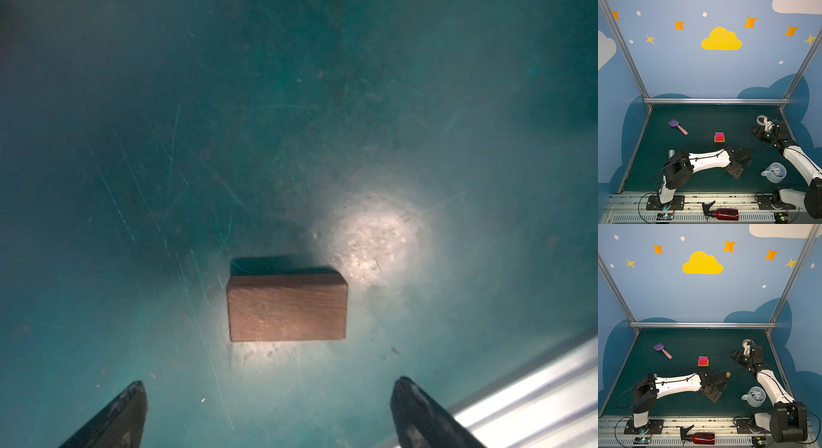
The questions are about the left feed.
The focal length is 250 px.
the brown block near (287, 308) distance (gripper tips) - 3.9 centimeters
